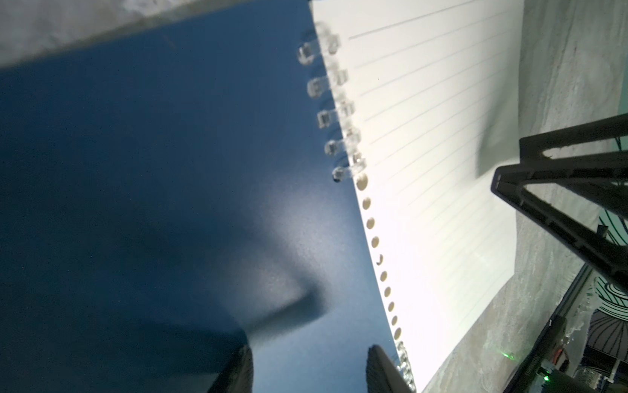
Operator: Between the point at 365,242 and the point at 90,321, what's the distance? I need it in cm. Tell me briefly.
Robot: That's roughly 10.3 centimeters.
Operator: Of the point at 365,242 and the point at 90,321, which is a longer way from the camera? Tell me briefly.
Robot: The point at 365,242 is more distant.
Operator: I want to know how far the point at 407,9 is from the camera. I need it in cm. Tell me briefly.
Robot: Close to 10.7 centimeters.
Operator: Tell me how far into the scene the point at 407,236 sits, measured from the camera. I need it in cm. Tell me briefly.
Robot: Roughly 13.8 centimeters from the viewpoint.
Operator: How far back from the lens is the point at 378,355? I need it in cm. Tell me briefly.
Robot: Depth: 8.3 centimeters.
